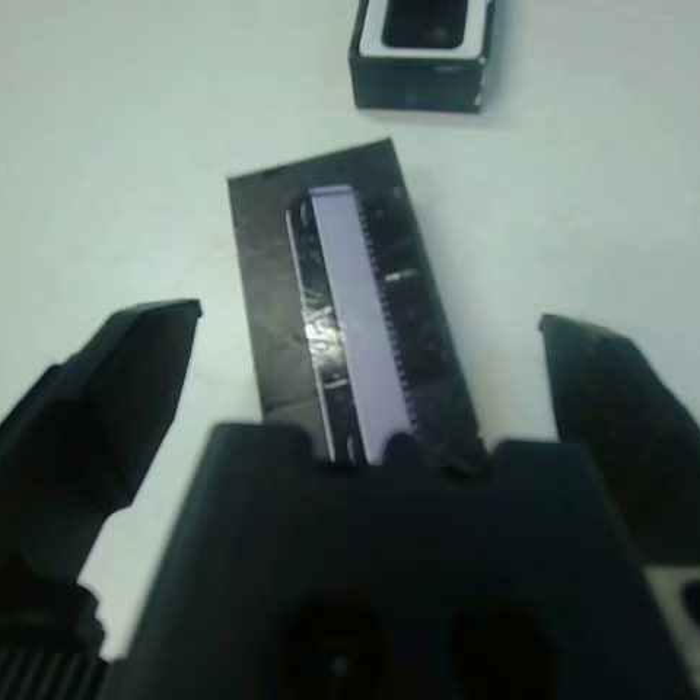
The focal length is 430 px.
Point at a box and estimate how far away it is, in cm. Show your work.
Location: (356, 363)
Opposite edges: (252, 353), (438, 302)
Size in pixels = √((438 − 252)² + (353 − 302)²) = 193 px
True size ≈ 5.4 cm
Depth = focal length × true size / size in pixels = 430 × 5.4 / 193 = 12.0 cm
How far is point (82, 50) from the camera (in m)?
0.20
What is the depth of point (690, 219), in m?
0.15
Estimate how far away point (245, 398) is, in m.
0.14
